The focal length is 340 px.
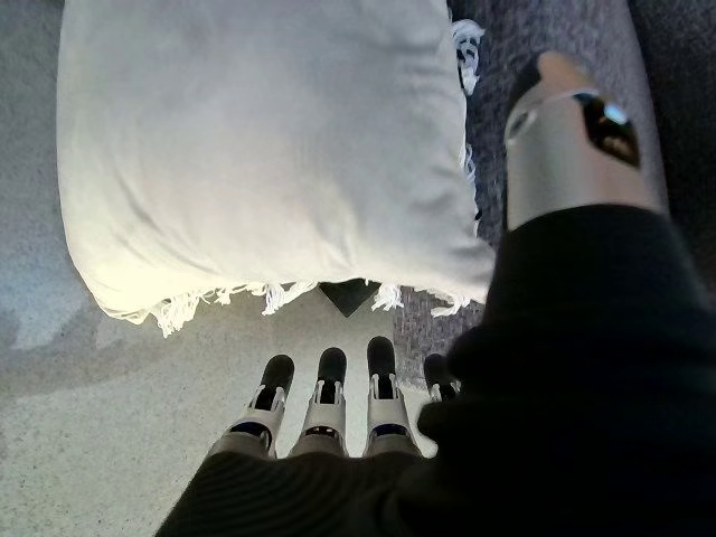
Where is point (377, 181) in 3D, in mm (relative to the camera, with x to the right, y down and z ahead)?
(12, -40, 149)

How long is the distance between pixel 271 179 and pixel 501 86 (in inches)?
6.01

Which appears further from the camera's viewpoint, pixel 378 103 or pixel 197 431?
pixel 197 431

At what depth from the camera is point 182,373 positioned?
383 millimetres

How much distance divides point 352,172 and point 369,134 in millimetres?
17

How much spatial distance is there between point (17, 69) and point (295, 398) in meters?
0.461

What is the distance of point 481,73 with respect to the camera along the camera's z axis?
21.3 centimetres

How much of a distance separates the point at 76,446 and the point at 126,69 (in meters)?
0.326

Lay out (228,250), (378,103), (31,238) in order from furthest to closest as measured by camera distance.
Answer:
(31,238) → (228,250) → (378,103)

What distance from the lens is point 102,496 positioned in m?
0.321

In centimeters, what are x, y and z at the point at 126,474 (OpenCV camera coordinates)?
(-22.0, 20.0, 33.6)

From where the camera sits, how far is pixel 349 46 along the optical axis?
145mm

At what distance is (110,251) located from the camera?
0.241m

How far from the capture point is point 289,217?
17.3 centimetres

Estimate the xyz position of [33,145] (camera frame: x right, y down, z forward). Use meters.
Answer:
(-0.289, -0.116, 0.310)

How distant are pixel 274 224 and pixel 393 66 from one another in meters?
0.092

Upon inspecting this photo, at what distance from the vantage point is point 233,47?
0.509 feet

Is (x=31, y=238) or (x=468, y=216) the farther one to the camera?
(x=31, y=238)

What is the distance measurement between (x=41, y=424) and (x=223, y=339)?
17.3cm

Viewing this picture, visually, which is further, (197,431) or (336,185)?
(197,431)

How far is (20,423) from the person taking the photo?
11.32 inches

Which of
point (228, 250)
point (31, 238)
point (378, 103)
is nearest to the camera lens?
point (378, 103)

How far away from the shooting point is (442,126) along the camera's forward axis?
0.481 ft
